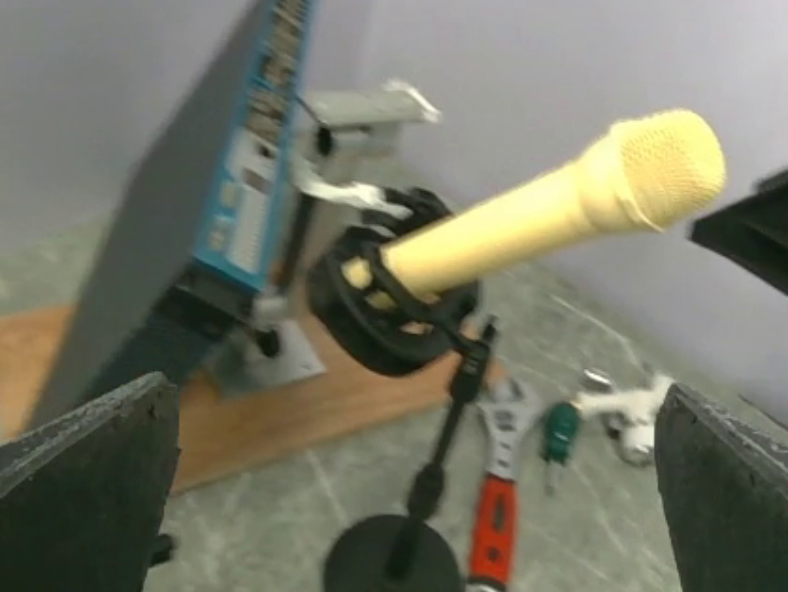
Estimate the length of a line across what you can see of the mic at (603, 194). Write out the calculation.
Real span ≈ 16.6 cm
Edges: (413, 294), (715, 136)
Span in the image = sqrt((715 - 413)^2 + (294 - 136)^2) = 341 px
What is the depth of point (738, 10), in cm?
76.0
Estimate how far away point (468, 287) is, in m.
0.432
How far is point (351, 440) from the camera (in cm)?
72.4
